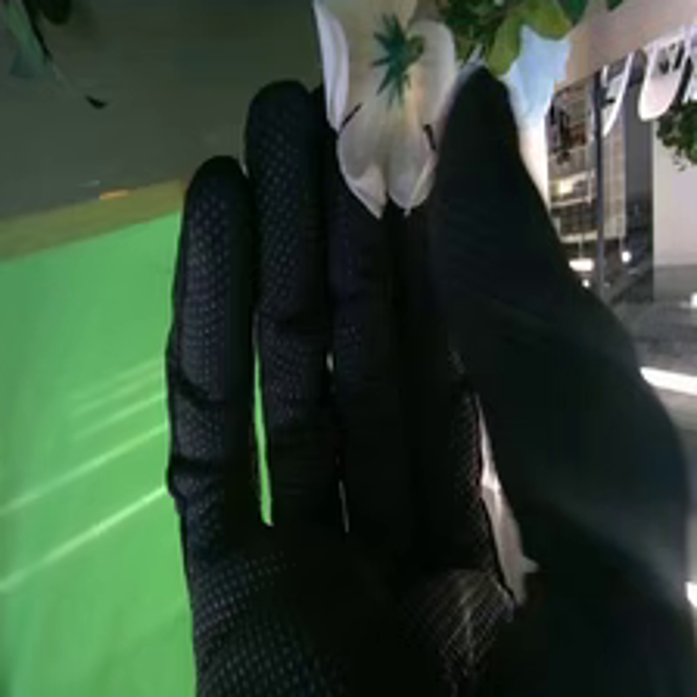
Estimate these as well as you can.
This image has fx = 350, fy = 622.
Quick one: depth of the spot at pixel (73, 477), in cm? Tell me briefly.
Looks like 96.5 cm.
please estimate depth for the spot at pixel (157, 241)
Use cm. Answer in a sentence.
The spot at pixel (157, 241) sits about 107.5 cm away.
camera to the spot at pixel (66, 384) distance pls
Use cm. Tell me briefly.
About 95.3 cm.
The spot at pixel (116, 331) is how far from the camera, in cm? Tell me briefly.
Somewhere near 101.5 cm.
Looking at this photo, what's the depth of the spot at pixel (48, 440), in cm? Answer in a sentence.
I'd say 93.3 cm.
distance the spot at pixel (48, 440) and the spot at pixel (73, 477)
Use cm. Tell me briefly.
8.2 cm
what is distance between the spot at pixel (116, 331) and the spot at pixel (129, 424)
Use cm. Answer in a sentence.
They're about 15.9 cm apart.
